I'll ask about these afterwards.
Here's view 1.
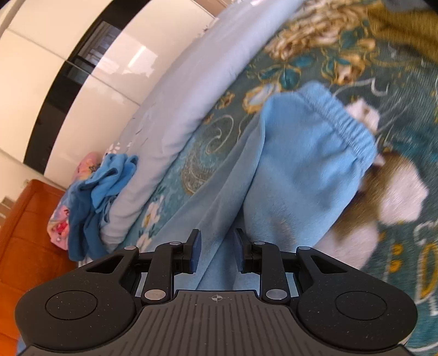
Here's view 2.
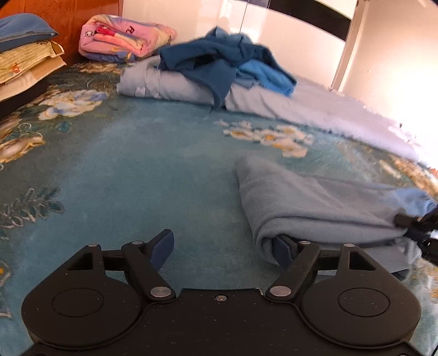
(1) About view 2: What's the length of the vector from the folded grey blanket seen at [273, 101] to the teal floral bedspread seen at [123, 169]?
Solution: 368 mm
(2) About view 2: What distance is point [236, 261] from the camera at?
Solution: 163 mm
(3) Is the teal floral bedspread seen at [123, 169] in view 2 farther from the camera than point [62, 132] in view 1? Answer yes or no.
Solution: No
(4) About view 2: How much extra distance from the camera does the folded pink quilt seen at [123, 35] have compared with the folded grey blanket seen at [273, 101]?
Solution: 241 mm
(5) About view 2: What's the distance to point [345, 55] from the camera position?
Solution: 2545 mm
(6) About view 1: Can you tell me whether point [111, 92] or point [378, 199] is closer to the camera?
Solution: Point [378, 199]
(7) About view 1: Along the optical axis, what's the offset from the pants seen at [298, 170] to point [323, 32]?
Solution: 97 mm
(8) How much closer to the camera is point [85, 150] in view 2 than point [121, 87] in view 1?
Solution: 1164 mm
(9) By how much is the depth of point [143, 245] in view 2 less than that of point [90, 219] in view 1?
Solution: 384 mm
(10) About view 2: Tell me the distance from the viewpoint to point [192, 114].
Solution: 390 mm
